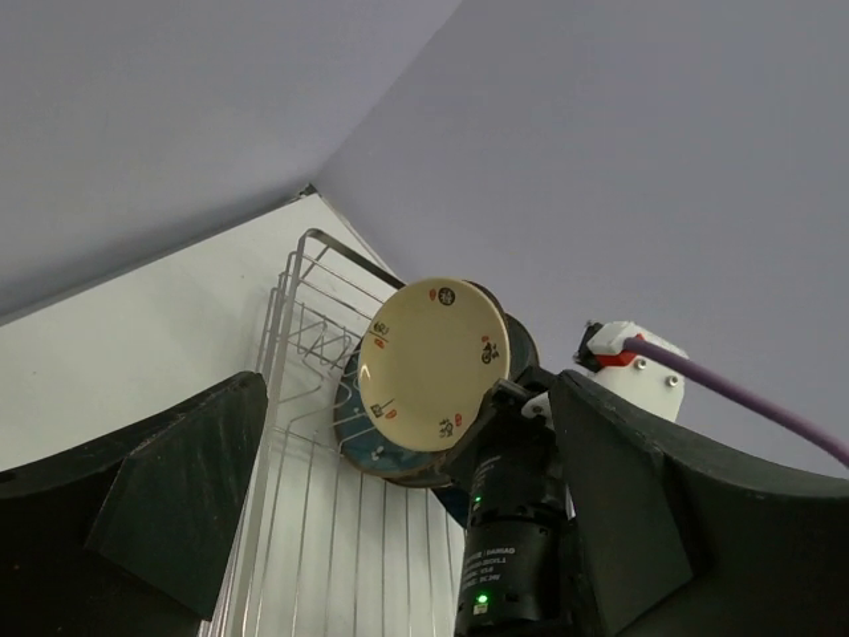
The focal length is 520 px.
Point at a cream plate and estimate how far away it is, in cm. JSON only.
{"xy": [434, 351], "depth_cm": 46.3}
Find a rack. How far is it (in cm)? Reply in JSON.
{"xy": [342, 554], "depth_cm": 46.6}
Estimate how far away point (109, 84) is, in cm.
30.2
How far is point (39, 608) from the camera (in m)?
0.068
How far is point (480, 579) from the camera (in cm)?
23.7
